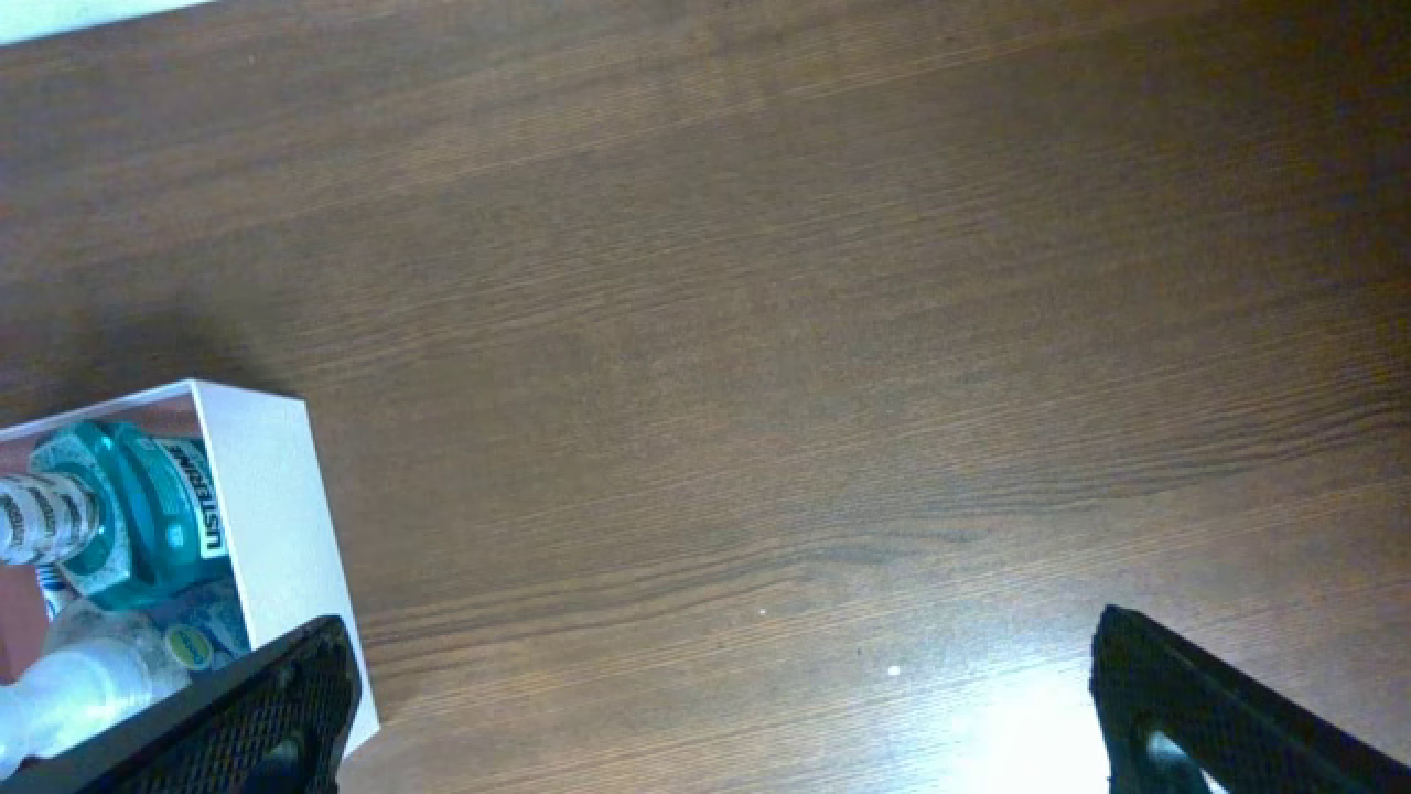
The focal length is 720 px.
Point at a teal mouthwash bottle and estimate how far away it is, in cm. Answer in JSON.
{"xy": [111, 514], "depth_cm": 27.7}
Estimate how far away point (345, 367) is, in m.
0.41
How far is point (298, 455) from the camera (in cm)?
38.6
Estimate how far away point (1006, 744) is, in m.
0.39
